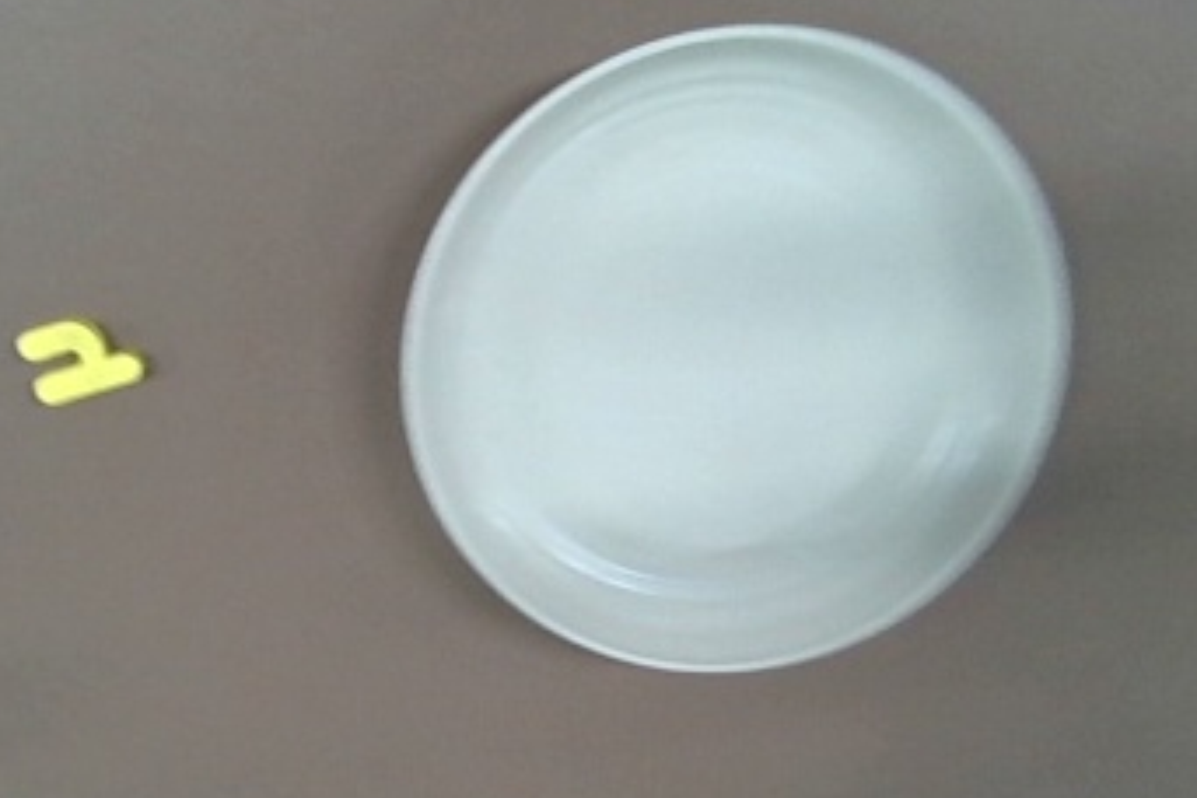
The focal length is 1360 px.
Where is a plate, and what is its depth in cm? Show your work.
Location: (736, 344)
Edge pixels: (404, 348), (1065, 348)
Size in the image = 1065 − 404 = 661 px
Actual size ≈ 19.9 cm
Depth = focal length × actual size ÷ size in the image = 1360 × 19.9 ÷ 661 = 40.9 cm
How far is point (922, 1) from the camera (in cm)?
39.3
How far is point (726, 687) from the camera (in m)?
0.469
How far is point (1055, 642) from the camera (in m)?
0.465
